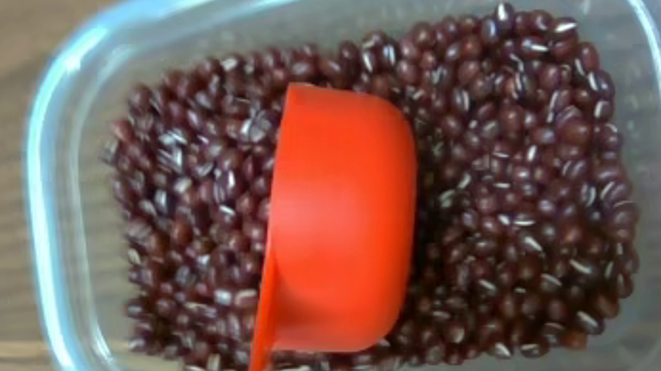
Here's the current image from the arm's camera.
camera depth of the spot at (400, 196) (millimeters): 135
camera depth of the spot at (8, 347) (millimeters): 249
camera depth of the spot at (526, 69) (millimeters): 165
